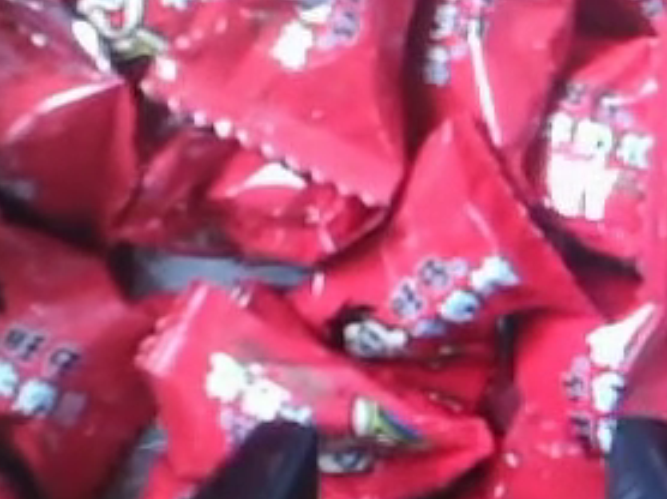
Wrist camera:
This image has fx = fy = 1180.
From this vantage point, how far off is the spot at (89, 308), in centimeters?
Approximately 13.6 cm
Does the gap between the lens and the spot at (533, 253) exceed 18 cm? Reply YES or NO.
NO
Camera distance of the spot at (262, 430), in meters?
Approximately 0.114 m
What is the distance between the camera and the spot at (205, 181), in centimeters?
Approximately 13.4 cm
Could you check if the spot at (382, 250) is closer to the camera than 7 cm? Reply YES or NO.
NO
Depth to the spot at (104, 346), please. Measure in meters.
Approximately 0.136 m
